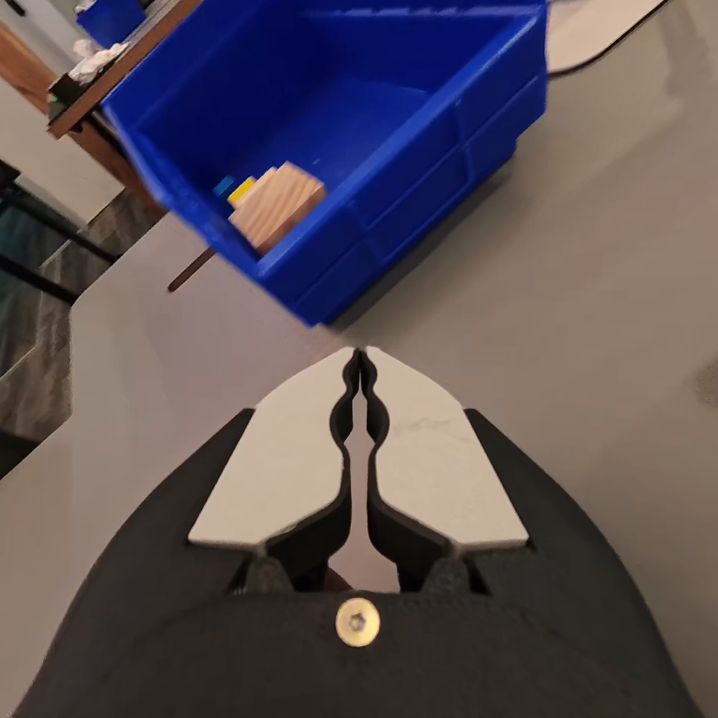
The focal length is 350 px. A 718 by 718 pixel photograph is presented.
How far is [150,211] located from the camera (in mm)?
2733

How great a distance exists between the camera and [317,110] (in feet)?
1.212

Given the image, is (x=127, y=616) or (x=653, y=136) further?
(x=653, y=136)

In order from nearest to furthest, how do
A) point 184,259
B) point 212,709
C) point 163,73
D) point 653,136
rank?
point 212,709, point 653,136, point 163,73, point 184,259

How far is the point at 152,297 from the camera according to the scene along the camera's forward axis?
0.401 m

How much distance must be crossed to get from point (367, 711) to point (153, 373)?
0.352m

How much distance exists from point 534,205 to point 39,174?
416.4 centimetres

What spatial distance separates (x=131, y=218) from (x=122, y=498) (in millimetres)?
3302

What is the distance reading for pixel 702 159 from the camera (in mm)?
195

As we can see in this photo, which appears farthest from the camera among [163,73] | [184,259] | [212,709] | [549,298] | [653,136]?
[184,259]

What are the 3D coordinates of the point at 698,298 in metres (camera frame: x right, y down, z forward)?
(0.156, -0.027, 0.163)

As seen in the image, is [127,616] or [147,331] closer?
[127,616]

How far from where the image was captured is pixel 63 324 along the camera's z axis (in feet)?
8.240

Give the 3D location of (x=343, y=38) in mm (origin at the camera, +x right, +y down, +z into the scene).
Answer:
(-15, -284, 331)

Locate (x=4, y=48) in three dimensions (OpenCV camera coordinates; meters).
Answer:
(-1.622, -1.406, 1.696)

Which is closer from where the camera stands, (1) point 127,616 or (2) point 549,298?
(1) point 127,616

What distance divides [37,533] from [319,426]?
0.641 meters

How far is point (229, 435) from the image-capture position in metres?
0.085

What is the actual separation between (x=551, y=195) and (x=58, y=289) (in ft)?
5.741

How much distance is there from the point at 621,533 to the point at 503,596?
4.69 inches

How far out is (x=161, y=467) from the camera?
26.7cm

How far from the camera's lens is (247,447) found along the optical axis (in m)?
0.081

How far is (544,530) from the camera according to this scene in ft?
0.207
